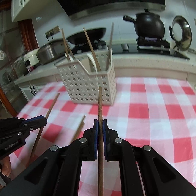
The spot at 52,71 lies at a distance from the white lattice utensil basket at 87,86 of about 36 centimeters.
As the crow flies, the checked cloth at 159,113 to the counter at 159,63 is 20 centimeters.
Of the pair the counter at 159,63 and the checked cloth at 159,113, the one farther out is the counter.
